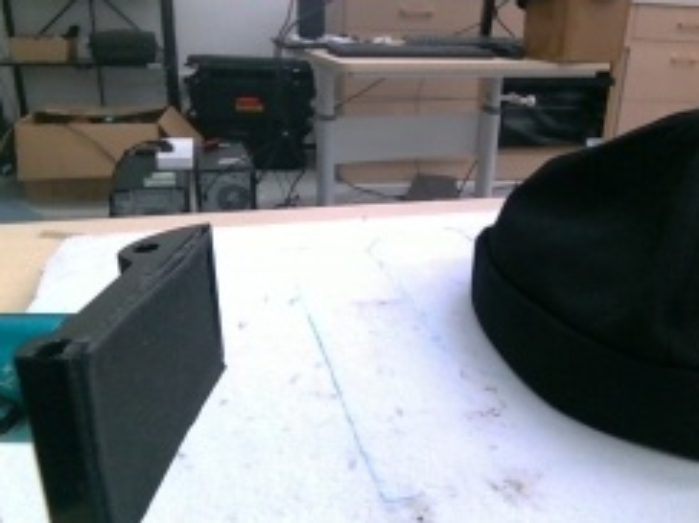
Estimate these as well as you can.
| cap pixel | (671, 285) |
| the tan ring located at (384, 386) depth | not in frame |
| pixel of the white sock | white sock not found |
